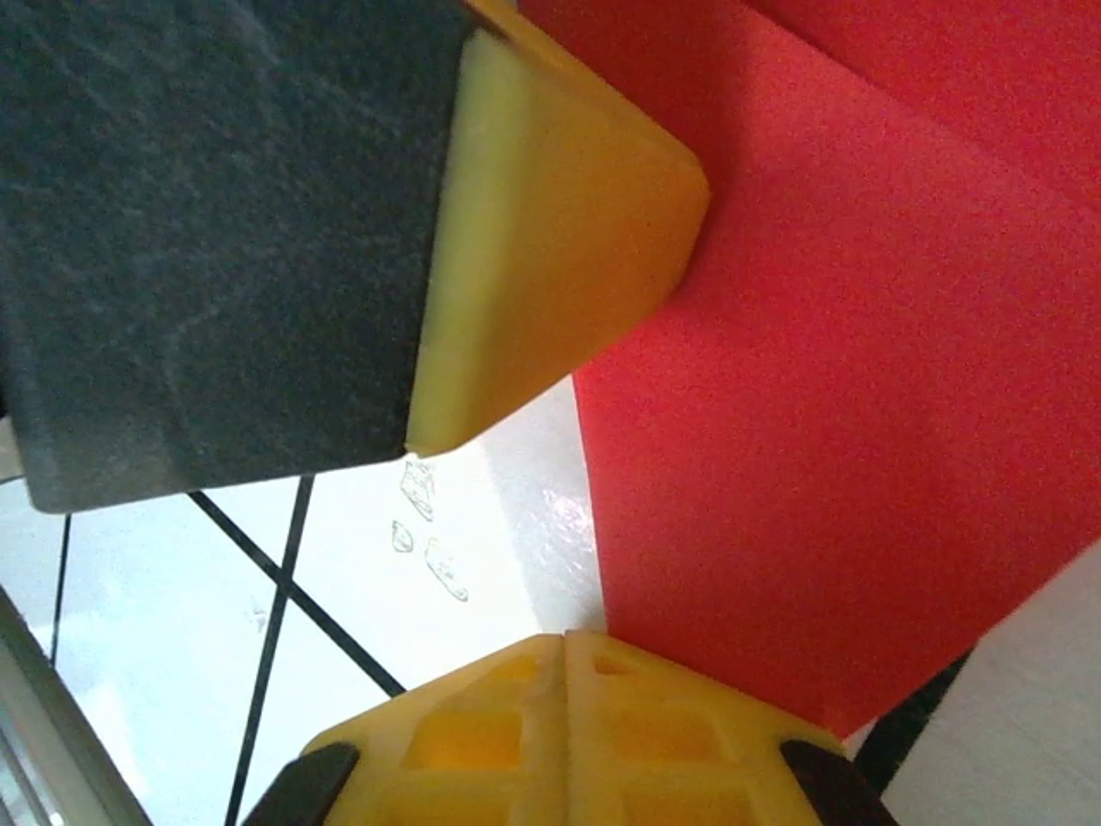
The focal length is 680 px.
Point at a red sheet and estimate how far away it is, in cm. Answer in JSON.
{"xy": [843, 448], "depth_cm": 7.2}
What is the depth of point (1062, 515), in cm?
6.2
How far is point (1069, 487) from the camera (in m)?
0.061
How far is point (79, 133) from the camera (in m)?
0.042
